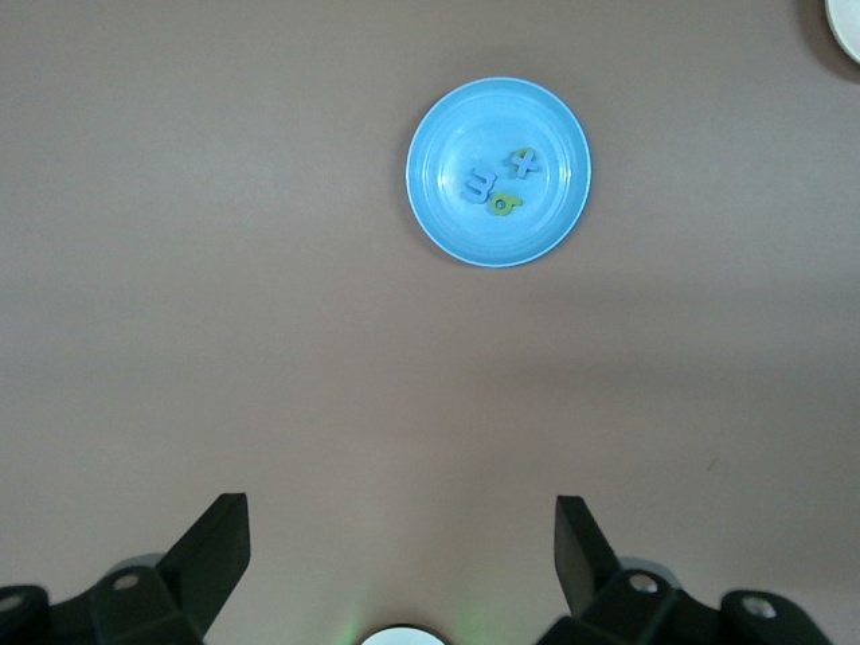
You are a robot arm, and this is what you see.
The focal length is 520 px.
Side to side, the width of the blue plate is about twenty centimetres.
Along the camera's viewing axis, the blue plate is fifty-eight centimetres out.
